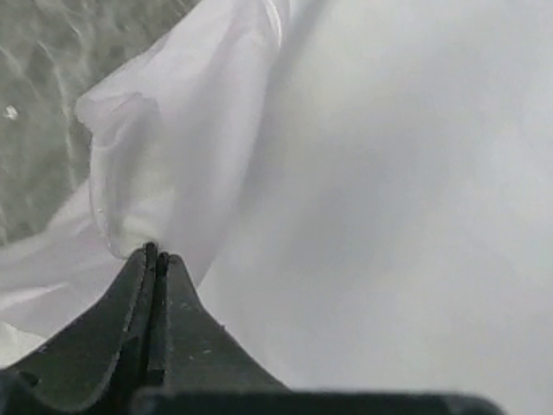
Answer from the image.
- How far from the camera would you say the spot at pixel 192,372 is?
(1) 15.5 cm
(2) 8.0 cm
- 2
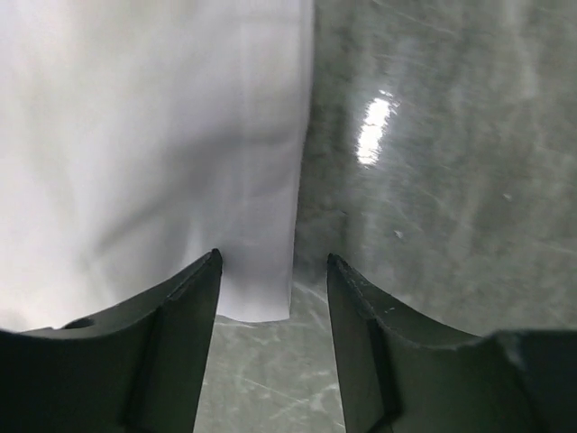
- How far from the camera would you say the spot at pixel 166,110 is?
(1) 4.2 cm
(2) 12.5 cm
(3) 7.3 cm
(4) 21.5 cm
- 2
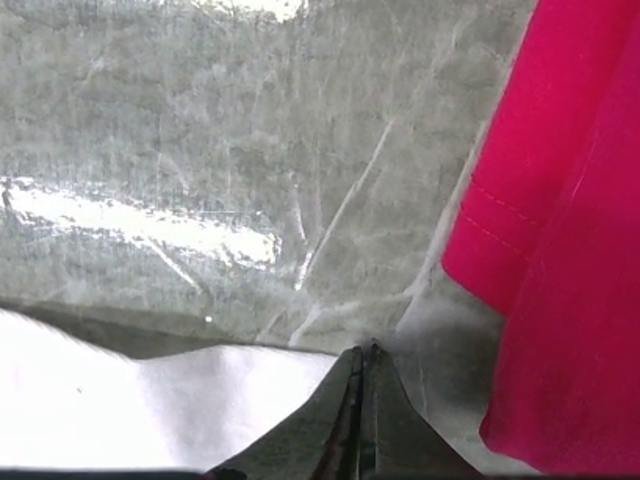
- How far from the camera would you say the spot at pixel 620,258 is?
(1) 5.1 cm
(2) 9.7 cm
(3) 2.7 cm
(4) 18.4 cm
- 2
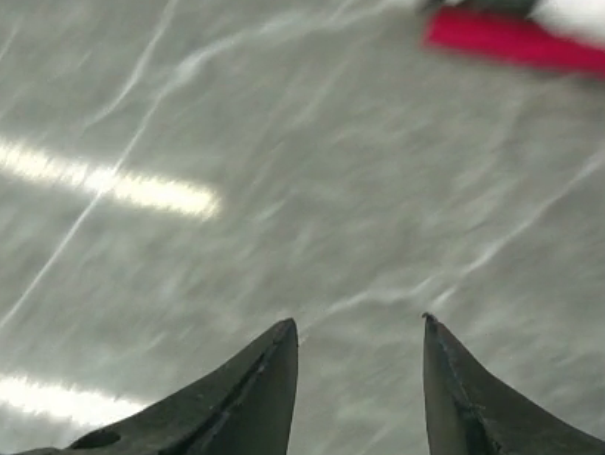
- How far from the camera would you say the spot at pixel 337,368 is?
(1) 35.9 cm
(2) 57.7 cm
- 1
